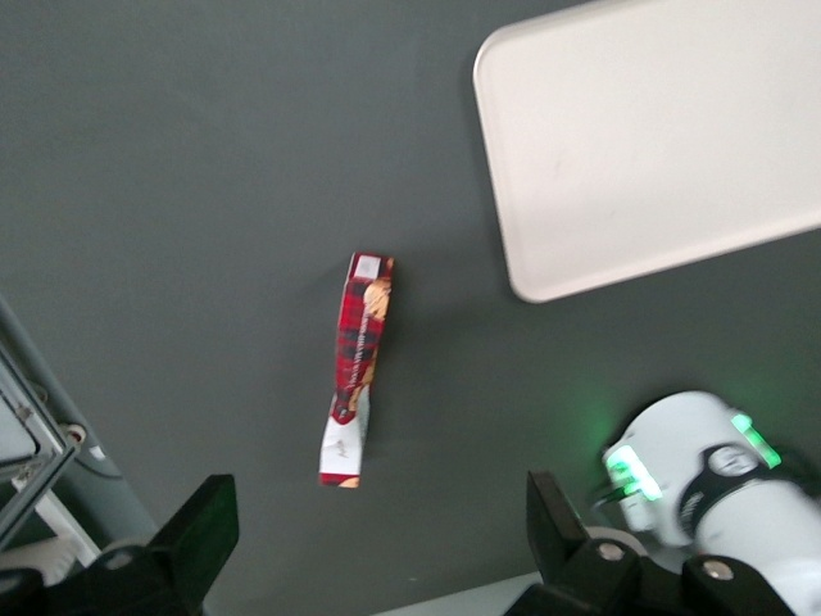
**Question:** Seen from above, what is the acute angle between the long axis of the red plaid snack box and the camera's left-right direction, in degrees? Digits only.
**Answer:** 79

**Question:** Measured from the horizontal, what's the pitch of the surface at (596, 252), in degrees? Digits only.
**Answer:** 1

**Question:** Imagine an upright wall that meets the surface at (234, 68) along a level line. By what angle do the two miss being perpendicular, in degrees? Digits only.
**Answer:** 0

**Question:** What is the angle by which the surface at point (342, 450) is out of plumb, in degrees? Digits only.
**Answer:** 82

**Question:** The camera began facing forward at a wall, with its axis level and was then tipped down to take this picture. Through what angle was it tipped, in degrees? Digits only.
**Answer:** 67

